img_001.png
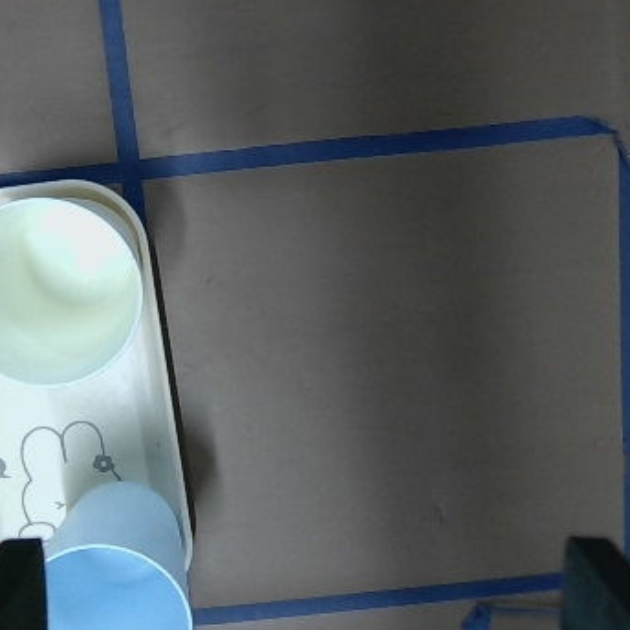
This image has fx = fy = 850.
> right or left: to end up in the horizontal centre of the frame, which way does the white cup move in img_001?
right
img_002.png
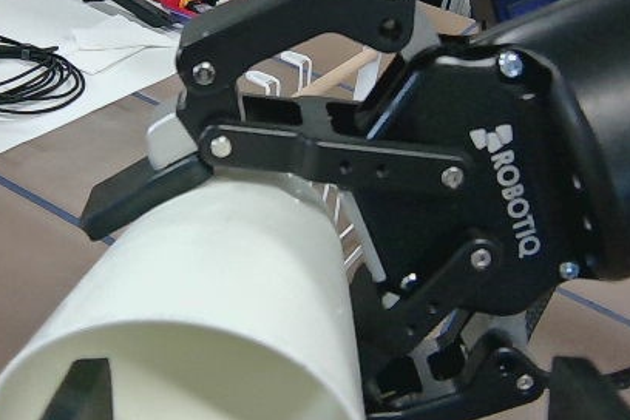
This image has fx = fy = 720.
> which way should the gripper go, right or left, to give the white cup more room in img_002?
right
